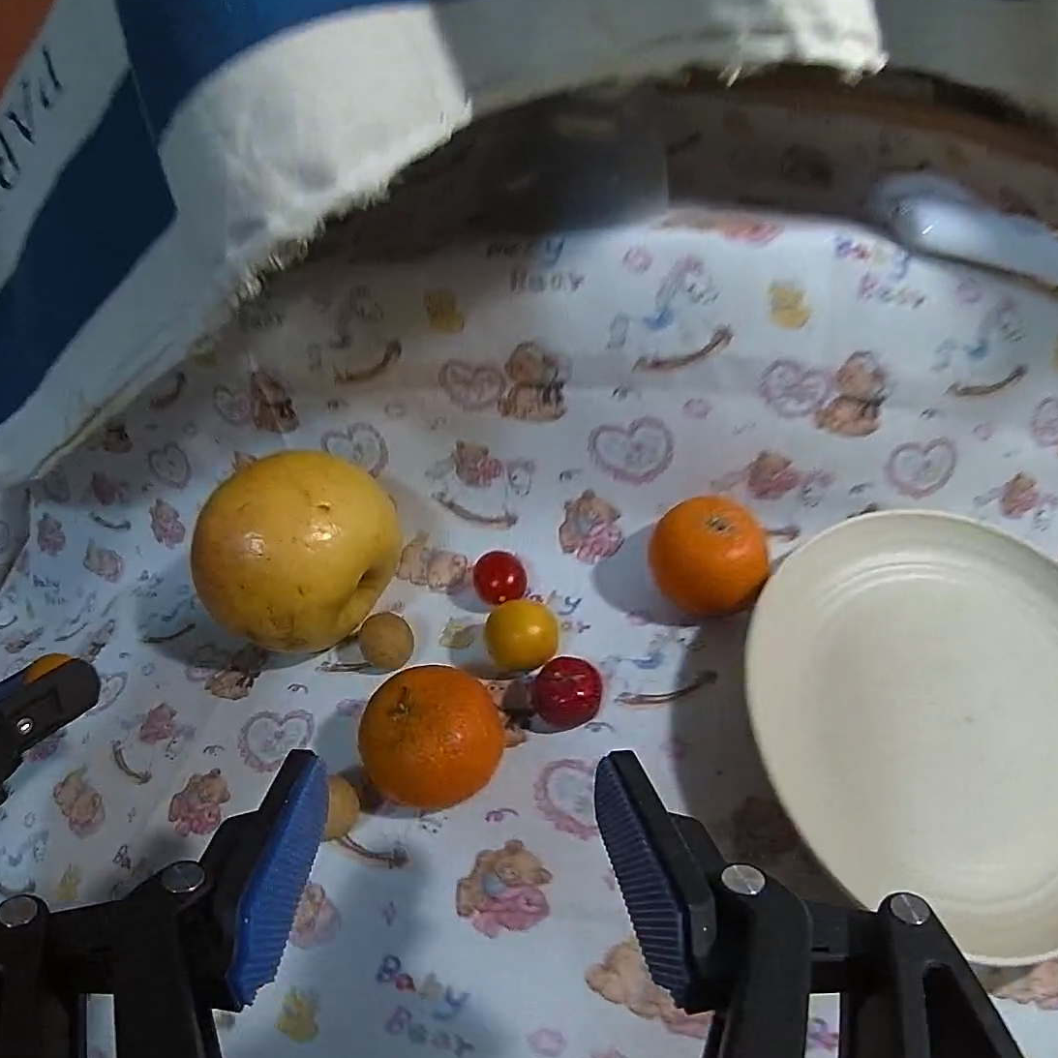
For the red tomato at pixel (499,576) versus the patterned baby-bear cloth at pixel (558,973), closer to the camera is the patterned baby-bear cloth.
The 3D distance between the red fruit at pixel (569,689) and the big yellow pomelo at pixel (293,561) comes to 110mm.
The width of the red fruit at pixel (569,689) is 26mm.
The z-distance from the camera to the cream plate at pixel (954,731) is 156mm.
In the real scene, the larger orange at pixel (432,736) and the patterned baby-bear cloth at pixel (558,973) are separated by 84mm, point to point.
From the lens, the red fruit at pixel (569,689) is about 203mm away.
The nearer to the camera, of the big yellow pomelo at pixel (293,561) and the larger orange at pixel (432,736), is the larger orange.
